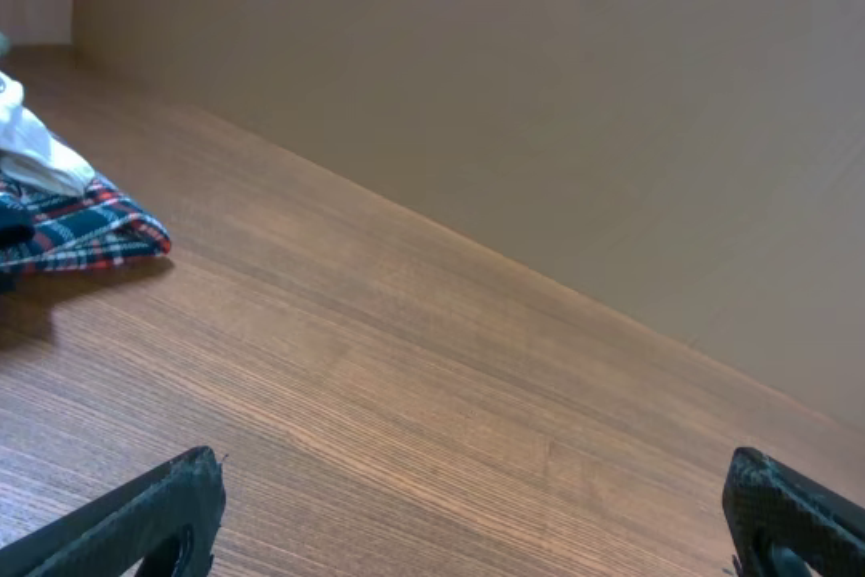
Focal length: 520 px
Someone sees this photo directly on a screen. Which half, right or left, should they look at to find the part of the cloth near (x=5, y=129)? Left
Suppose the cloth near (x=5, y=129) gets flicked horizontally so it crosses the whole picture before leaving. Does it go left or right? Right
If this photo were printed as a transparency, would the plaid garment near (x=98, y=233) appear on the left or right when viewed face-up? Left
